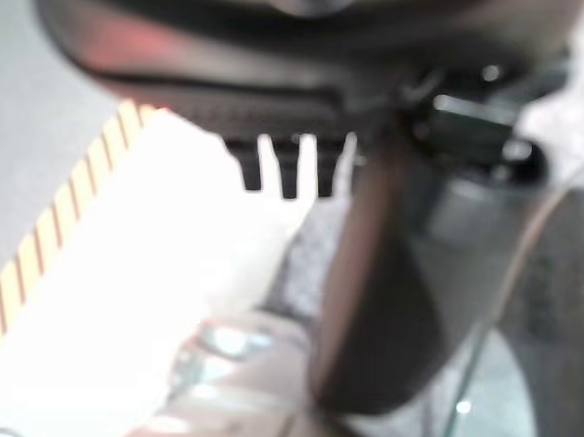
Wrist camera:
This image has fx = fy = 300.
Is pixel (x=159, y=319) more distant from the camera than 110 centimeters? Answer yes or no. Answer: no
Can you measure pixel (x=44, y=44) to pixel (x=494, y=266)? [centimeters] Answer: They're about 96.1 centimeters apart.
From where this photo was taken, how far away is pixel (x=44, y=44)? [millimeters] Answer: Looks like 702 millimeters.
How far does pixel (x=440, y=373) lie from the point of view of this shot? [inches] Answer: I'd estimate 3.2 inches.
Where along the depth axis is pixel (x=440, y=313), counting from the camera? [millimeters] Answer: The depth is 66 millimeters.
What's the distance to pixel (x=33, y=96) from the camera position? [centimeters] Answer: That's 66.2 centimeters.
